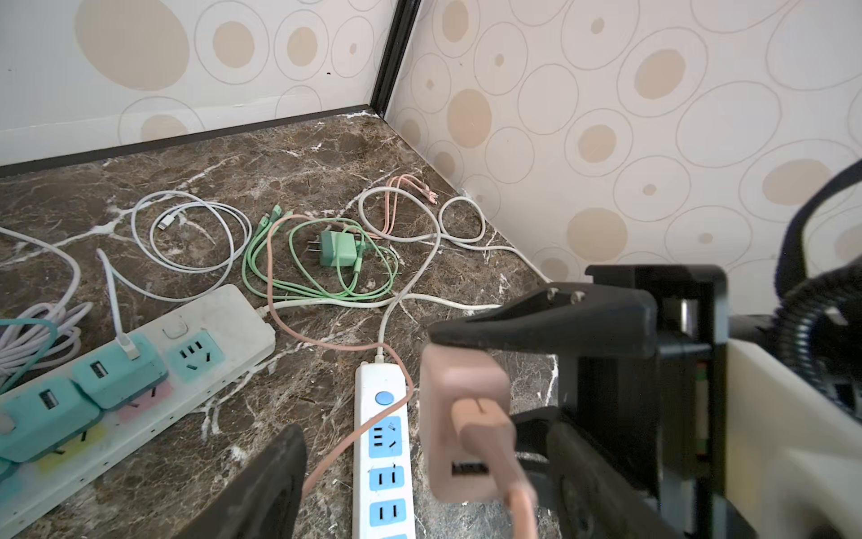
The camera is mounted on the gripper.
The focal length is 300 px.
### If an outpainting tool extended the scene outward past the larger grubby power strip located at (223,327), away from the slim white power strip located at (383,459), which border would grow, right or left?
Left.

### Scanning the image column by column from right to left, which do you reach first, the pink USB charger located at (448,387) or the larger grubby power strip located at (223,327)?
The pink USB charger.

### Switching sharp focus from the pink USB charger located at (448,387) to the slim white power strip located at (383,459), should the focus distance move nearer or farther?
Farther.

